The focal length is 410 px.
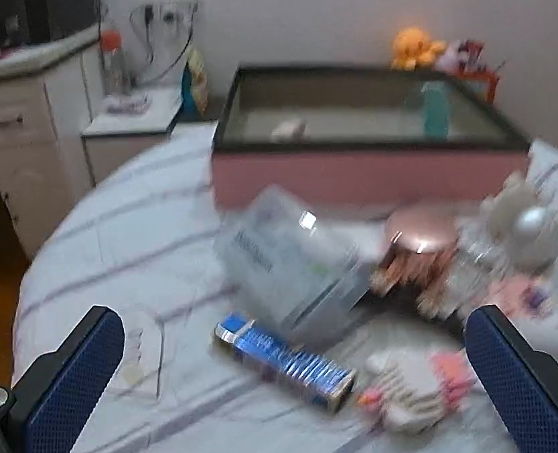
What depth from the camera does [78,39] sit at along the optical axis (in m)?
1.074

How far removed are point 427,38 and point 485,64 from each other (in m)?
0.356

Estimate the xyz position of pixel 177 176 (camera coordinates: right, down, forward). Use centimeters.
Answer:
(-9.3, -4.5, 36.9)

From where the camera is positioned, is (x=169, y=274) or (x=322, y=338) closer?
(x=322, y=338)

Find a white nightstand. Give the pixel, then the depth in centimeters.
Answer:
[140, 125], 117.4 centimeters

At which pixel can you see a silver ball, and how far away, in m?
(535, 229), 0.241 m

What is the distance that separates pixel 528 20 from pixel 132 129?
150.6cm

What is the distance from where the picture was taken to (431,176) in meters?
0.318

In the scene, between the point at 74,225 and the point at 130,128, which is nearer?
the point at 74,225

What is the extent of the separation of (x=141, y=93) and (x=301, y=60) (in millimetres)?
586

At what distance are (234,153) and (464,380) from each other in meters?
0.222

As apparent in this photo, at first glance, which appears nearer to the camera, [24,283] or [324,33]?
[24,283]

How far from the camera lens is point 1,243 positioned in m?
1.365

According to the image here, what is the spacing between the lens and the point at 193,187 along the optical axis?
13.94 inches

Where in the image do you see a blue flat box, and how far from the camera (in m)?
[284, 363], 0.194 m

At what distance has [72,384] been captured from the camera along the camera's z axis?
0.260 ft

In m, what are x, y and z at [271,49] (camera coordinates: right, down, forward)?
(-0.029, -0.623, 1.366)

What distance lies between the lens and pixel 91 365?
0.292 ft

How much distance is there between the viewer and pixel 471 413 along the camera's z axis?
174 mm

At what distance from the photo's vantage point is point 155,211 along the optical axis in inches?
12.74

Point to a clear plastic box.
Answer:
[287, 265]
